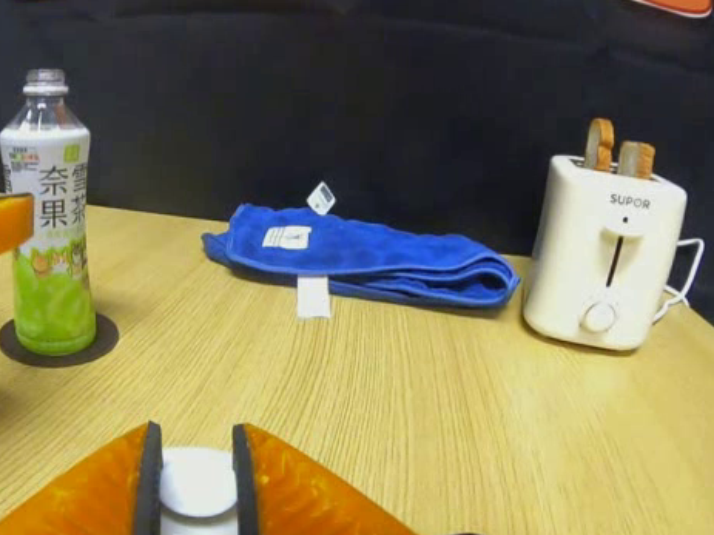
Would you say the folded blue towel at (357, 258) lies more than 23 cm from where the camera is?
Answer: yes
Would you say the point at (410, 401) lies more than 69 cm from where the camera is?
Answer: no
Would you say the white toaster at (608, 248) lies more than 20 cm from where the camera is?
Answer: yes
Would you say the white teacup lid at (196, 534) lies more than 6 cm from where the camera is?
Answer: yes
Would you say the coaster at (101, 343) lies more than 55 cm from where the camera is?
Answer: no
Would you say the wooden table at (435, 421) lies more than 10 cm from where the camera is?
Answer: yes
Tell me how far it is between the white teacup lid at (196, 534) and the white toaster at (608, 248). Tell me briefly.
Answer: Around 36.4 cm, point to point.
